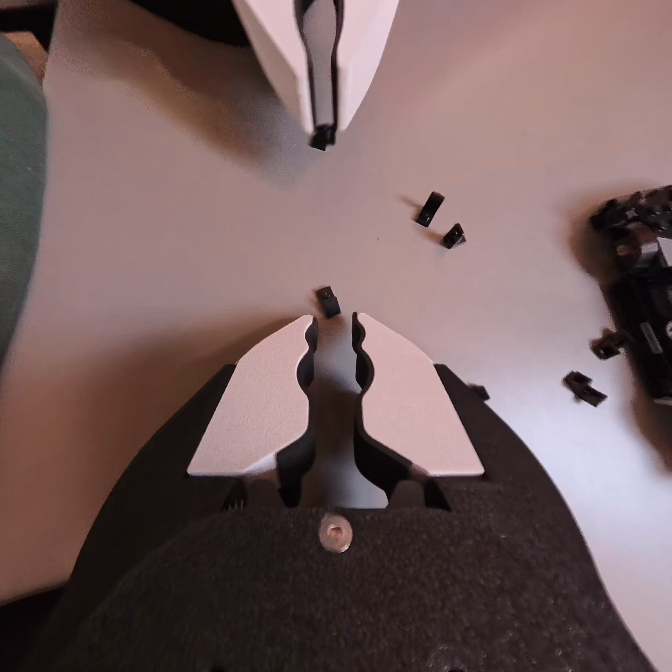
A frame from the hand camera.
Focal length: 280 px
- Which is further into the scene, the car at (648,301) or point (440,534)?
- The car at (648,301) lies farther out.
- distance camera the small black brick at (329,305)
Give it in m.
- 0.150 meters, roughly.
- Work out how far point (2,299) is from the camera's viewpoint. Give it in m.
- Close to 0.138 meters.
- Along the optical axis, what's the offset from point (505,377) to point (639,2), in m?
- Roughly 0.040 meters.
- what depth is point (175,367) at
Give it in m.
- 0.148 meters.
